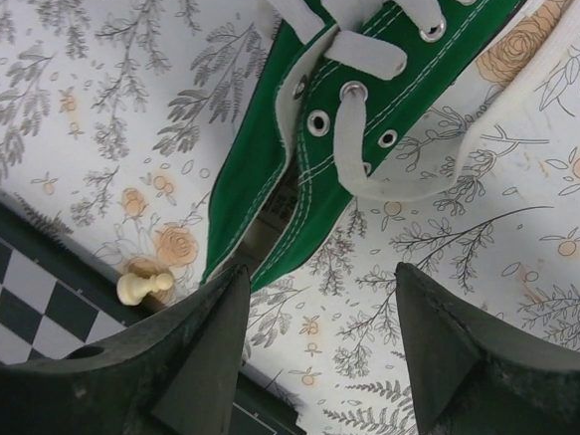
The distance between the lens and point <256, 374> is 298mm.
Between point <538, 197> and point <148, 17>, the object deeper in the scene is point <148, 17>.
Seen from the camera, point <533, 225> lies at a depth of 207mm.
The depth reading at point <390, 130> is 174mm.
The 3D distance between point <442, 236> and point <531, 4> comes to 114mm.
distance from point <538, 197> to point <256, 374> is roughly 211mm
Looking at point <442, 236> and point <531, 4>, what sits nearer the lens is point <531, 4>.
